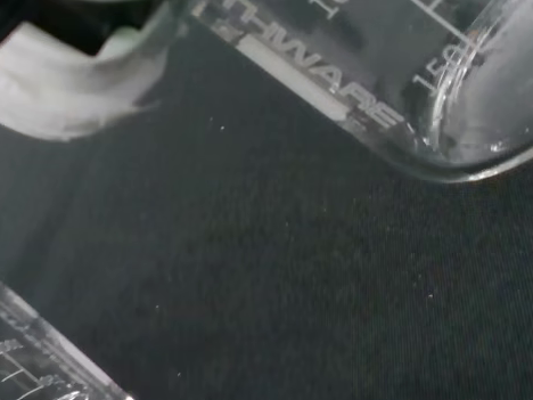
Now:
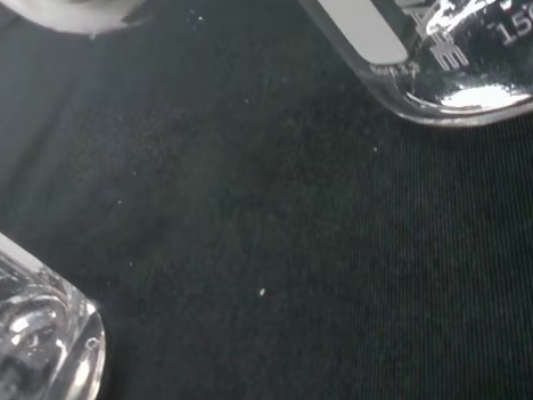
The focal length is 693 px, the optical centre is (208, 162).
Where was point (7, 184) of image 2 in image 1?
[15, 267]
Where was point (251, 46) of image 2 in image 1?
[283, 168]
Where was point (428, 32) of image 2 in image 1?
moved
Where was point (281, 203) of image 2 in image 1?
[340, 337]
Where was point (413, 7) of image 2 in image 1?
moved
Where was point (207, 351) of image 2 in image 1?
out of view
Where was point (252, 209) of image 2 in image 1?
[308, 337]
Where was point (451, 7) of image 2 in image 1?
moved
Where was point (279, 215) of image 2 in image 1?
[339, 349]
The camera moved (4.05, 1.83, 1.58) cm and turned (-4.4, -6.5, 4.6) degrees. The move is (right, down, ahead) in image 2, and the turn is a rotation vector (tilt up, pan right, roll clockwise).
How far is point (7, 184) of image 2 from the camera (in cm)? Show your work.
Same point in image 1: (15, 267)
Lens distortion: small
Without the rotation = (15, 267) rotated by (4.4, 6.5, -4.6) degrees = (105, 223)
Parallax in x = 105 - 7 = 98 px
Pixels from centre = 105 - 208 = -103 px
Depth = (focal length * move right - pixels from centre * move ahead) / parallax = (693 * 4.05 - (-103) * 1.58) / 98 = (2806.65 - (-162.74)) / 98 = 2969.39 / 98 = 30.3 cm
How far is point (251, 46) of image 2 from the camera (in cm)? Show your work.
Same point in image 1: (283, 168)
Lens distortion: small
Without the rotation = (283, 168) rotated by (4.4, 6.5, -4.6) degrees = (362, 105)
Parallax in x = 362 - 251 = 111 px
Pixels from centre = 362 - 208 = 154 px
Depth = (focal length * move right - pixels from centre * move ahead) / parallax = (693 * 4.05 - 154 * 1.58) / 111 = (2806.65 - 243.32) / 111 = 2563.33 / 111 = 23.1 cm
